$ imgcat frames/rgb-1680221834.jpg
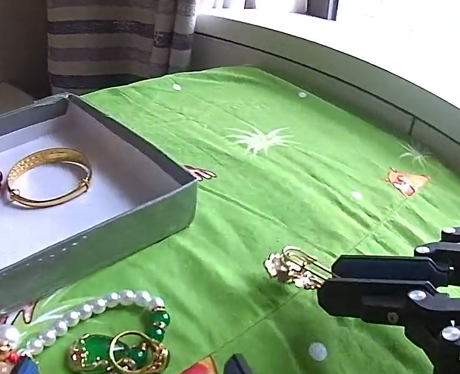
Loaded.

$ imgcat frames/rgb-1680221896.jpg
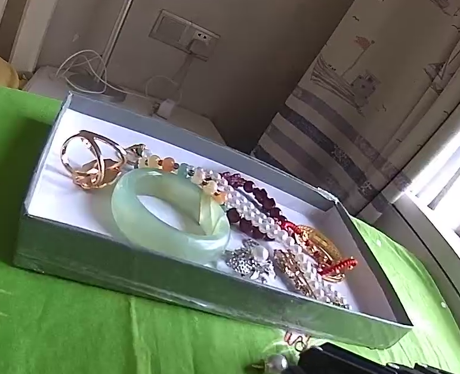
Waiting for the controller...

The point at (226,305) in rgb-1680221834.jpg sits 7 inches from the camera.
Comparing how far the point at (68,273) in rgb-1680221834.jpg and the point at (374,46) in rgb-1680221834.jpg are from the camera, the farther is the point at (374,46) in rgb-1680221834.jpg.
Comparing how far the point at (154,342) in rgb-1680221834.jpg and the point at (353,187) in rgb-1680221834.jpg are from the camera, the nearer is the point at (154,342) in rgb-1680221834.jpg.
